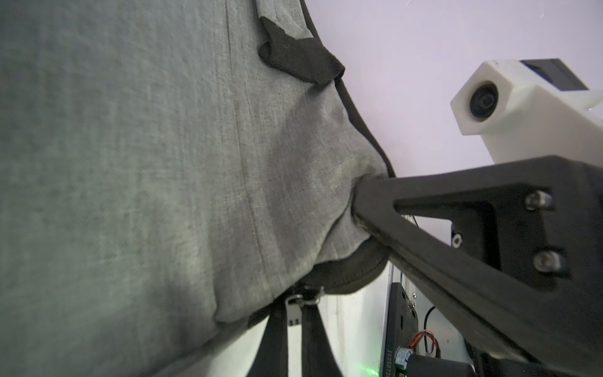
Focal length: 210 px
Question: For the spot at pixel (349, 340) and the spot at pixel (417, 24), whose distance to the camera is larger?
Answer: The spot at pixel (417, 24) is the farther one.

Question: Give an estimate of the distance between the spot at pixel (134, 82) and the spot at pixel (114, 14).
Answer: They're about 0.018 metres apart.

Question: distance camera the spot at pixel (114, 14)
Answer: Looks like 0.060 metres.

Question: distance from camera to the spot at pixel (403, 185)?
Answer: It's 0.087 metres away.

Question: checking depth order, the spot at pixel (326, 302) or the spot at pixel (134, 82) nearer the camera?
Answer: The spot at pixel (134, 82), it seems.

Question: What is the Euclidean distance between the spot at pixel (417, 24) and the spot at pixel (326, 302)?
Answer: approx 0.369 metres

